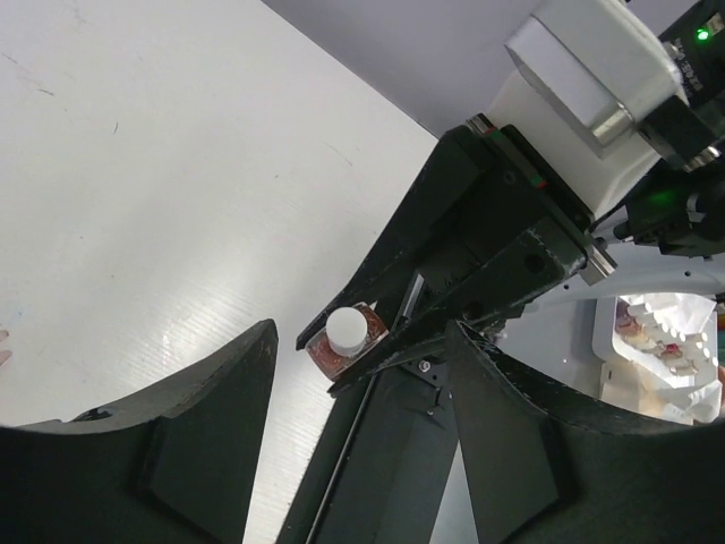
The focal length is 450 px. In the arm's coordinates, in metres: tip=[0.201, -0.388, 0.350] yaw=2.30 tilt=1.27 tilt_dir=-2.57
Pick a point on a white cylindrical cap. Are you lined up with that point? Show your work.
White cylindrical cap: at (346, 329)
Spot straight below the gripper: (203, 400)
Offset right in the image ≈ 0.011 m
Offset up in the image ≈ 0.009 m
Image right, in the arm's axes = (cos(yaw), sin(yaw)) = (cos(2.30), sin(2.30)) = (-0.666, 0.746)
Image up, in the arm's axes = (-sin(yaw), cos(yaw)) = (-0.746, -0.666)
Move = offset right × image right + offset up × image up = 0.011 × (-0.666, 0.746) + 0.009 × (-0.746, -0.666) = (-0.014, 0.002) m
Goal = tip + move = (0.201, -0.388) + (-0.014, 0.002) = (0.187, -0.386) m
Length of the move = √((-0.014)² + 0.002²) = 0.014 m
Lined up (within 0.02 m)? 0.014 < 0.02, so yes
